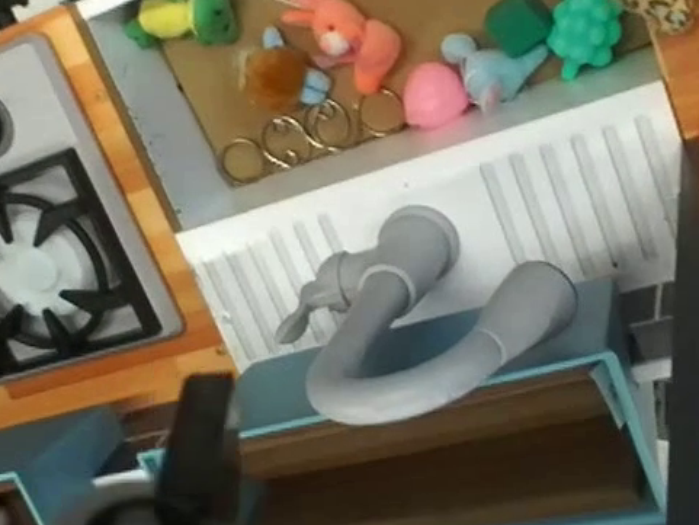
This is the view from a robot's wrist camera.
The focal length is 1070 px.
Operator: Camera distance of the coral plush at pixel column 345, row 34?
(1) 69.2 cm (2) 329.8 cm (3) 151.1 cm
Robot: 1
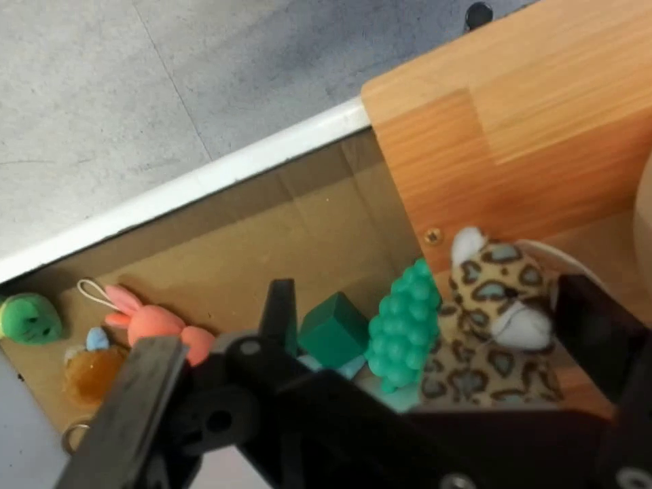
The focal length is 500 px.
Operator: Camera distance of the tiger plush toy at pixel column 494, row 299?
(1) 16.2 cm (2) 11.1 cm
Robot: 1
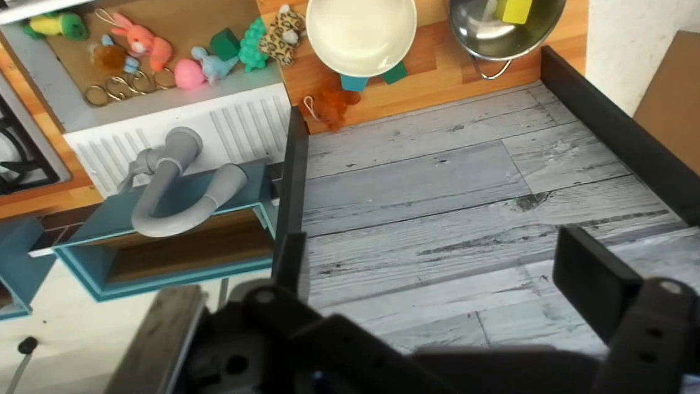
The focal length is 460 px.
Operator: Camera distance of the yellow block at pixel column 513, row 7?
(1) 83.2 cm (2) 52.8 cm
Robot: 2
